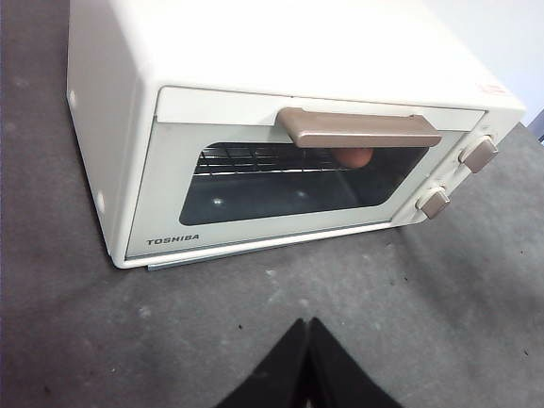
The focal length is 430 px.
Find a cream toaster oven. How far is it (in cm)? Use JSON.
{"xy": [243, 126], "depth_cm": 26.7}
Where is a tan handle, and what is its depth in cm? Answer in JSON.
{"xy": [311, 129], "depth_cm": 26.1}
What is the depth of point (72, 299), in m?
0.332
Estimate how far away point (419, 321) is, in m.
0.470
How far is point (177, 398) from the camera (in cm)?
31.9
